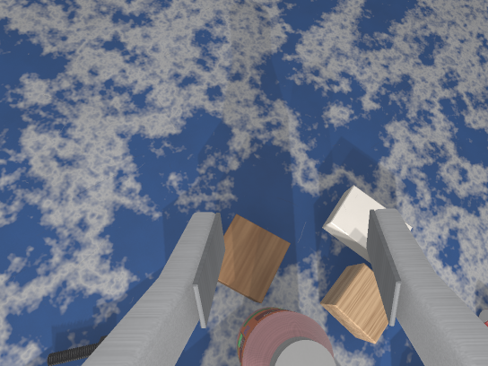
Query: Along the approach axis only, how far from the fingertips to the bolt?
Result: about 5 centimetres
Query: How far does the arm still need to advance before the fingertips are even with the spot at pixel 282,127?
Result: about 21 centimetres
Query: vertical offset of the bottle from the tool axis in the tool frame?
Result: down: 8 centimetres
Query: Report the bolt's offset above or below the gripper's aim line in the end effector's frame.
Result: down: 14 centimetres
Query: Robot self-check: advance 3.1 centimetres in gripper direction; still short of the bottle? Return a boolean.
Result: false
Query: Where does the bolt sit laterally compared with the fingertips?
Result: left: 15 centimetres
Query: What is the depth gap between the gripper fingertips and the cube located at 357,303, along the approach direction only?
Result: about 8 centimetres
